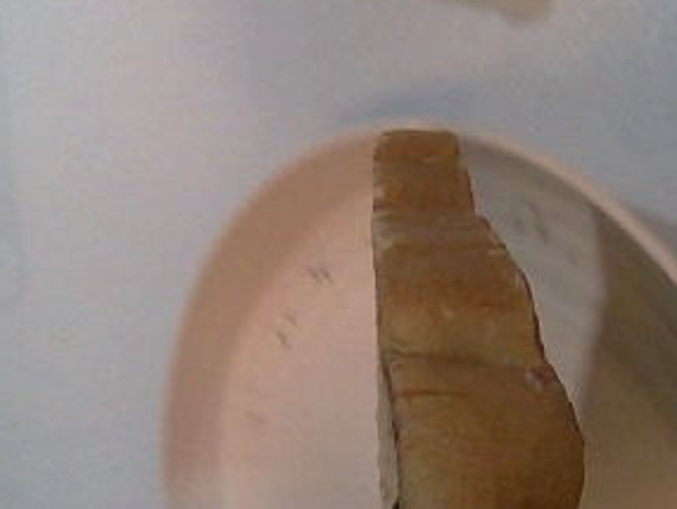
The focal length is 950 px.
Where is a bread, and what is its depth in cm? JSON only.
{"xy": [464, 407], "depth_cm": 8.9}
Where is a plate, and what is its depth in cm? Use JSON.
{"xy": [250, 431], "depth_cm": 31.6}
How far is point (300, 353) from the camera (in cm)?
30.2
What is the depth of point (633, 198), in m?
0.230
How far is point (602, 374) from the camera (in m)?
0.226
